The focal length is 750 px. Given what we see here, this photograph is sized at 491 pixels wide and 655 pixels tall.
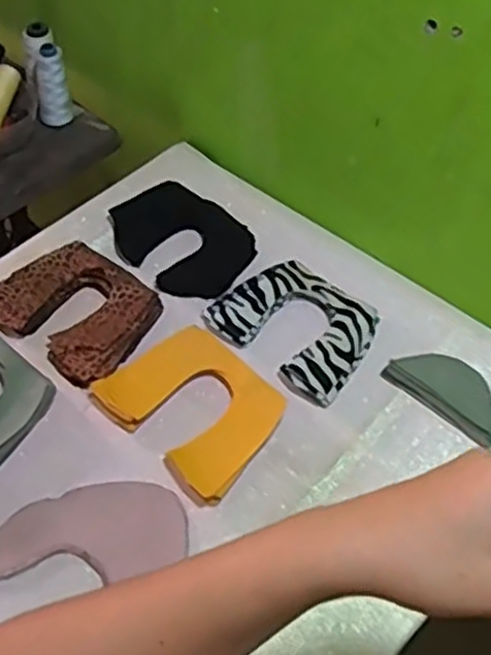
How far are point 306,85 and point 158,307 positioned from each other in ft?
0.94

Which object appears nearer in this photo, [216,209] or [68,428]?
[68,428]

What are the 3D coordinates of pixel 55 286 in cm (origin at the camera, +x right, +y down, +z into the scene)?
(-20.6, -4.4, 79.9)

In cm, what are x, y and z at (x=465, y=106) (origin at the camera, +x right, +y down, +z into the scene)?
(20.2, -20.4, 69.2)

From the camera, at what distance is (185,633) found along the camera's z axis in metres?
0.34

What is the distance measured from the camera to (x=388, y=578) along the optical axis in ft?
1.08

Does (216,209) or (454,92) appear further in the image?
(216,209)

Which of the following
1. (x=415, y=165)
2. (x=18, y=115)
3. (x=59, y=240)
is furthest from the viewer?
(x=18, y=115)

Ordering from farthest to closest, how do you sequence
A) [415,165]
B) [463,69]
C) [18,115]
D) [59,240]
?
[18,115] > [59,240] > [415,165] > [463,69]

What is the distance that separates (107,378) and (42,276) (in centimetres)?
14.9

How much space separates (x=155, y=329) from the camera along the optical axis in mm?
792

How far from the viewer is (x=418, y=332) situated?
0.82 m

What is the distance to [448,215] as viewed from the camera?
78.7cm

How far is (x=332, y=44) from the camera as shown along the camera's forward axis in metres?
0.74

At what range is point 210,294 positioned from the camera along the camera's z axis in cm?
83.3

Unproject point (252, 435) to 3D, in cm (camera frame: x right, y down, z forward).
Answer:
(0.5, 9.7, 70.4)

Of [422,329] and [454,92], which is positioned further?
[422,329]

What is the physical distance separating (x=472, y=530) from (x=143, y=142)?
850mm

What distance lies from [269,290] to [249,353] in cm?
7.9

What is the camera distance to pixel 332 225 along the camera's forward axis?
2.921ft

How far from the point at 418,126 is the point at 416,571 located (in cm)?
51.4

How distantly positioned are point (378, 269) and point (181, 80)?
1.151ft

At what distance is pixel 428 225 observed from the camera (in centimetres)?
81.1
